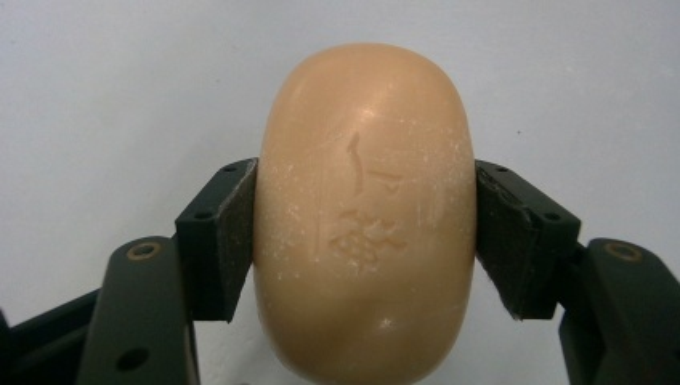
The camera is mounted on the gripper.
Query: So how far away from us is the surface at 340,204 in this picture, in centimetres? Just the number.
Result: 8.1
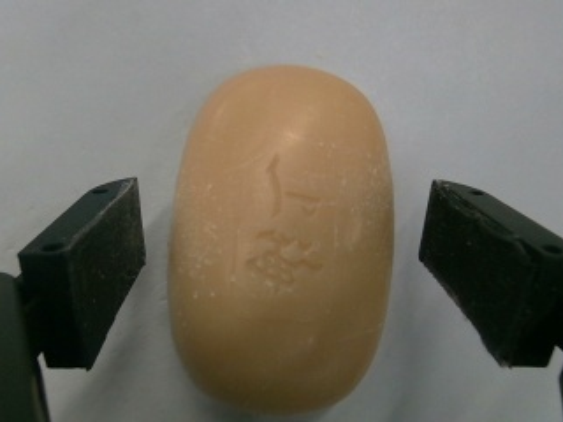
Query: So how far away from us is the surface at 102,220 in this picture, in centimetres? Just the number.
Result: 7.9
